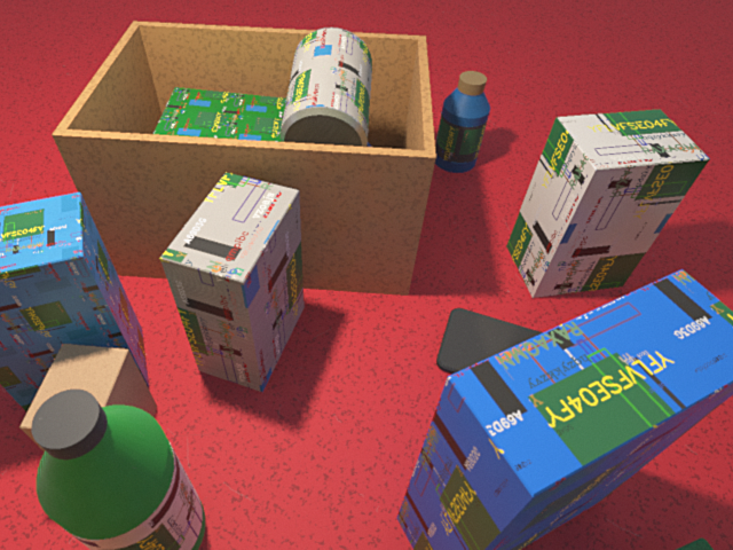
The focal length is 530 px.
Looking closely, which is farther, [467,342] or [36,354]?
[467,342]

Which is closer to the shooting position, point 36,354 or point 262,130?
point 36,354

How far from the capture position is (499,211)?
0.627m

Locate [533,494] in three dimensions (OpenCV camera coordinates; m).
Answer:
(0.063, 0.084, 0.206)

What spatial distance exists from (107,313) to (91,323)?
0.015 m

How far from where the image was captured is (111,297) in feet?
1.245

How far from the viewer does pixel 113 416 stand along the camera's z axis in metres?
0.268

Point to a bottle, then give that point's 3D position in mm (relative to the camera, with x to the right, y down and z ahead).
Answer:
[463,124], at (111, -174, 616)

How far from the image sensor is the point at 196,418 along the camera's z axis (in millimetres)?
434

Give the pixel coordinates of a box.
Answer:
(26, 289)

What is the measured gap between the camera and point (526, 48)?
89.5 centimetres

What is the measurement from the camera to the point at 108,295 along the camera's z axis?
1.211 ft

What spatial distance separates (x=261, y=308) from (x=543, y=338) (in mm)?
212

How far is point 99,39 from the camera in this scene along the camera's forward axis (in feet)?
2.775

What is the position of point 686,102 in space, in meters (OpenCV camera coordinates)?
(0.469, -0.253, 0.808)

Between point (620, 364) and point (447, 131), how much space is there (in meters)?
0.440

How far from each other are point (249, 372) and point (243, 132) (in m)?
0.226

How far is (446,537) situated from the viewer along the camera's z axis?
0.310 m
